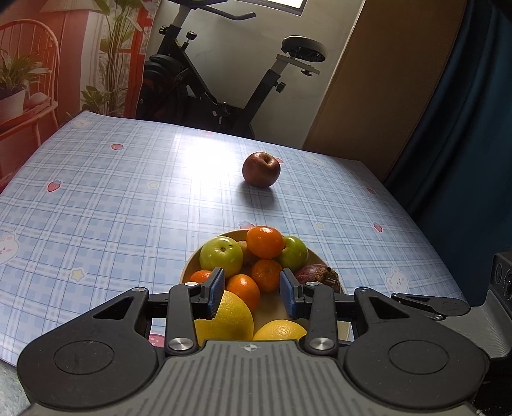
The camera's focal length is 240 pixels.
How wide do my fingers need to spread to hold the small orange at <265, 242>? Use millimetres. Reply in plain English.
The width of the small orange at <265, 242> is 43 millimetres.
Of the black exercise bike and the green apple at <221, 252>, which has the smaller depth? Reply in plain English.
Of the two, the black exercise bike and the green apple at <221, 252>, the one nearest the camera is the green apple.
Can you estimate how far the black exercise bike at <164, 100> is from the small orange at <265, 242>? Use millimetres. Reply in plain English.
The 3D distance between the small orange at <265, 242> and the black exercise bike at <164, 100> comes to 1150 millimetres.
